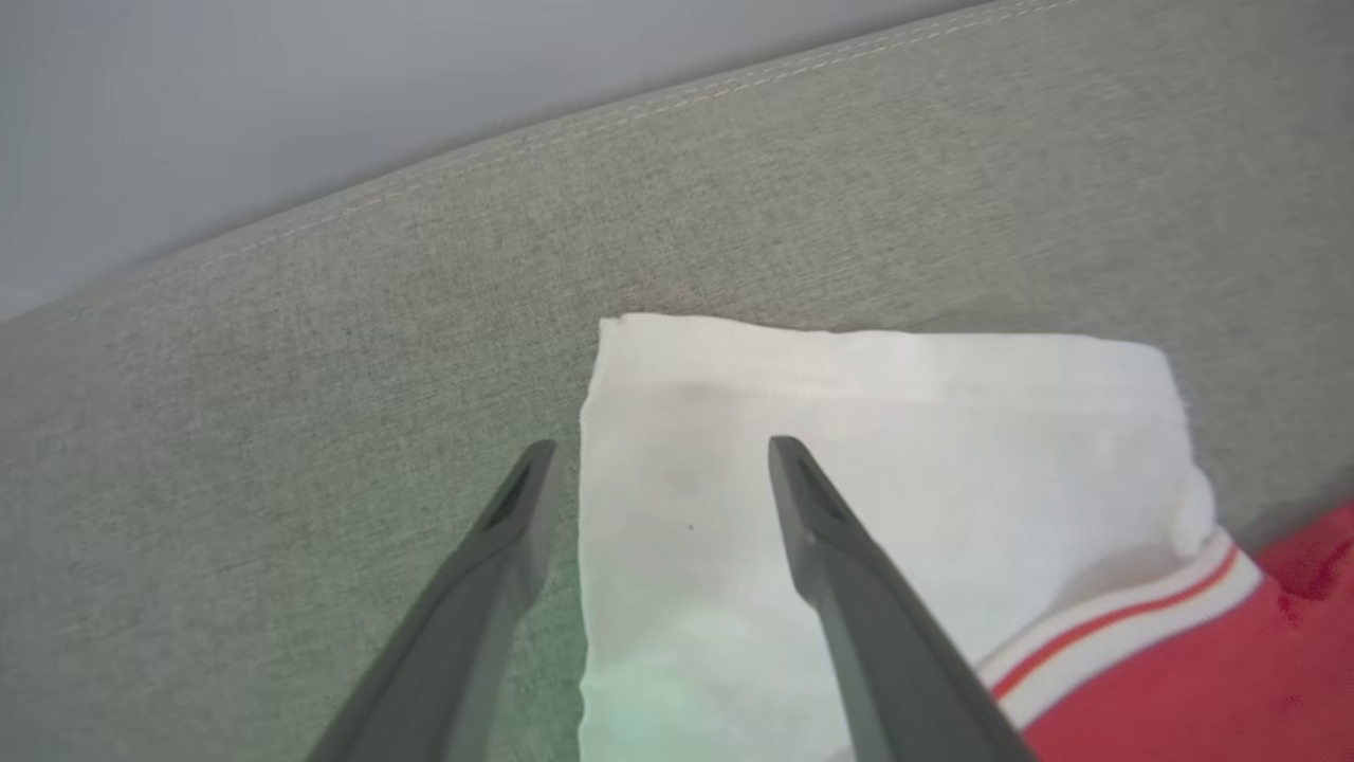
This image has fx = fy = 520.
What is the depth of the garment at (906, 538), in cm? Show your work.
True size ≈ 17.7 cm
Edges: (580, 538), (1227, 538)
Apparent size = 1227 - 580 = 647 px
Distance from the camera = focal length × true size / apparent size = 520 × 17.7 / 647 = 14.2 cm
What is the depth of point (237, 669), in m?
0.13
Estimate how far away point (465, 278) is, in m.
0.15
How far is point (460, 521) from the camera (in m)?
0.14
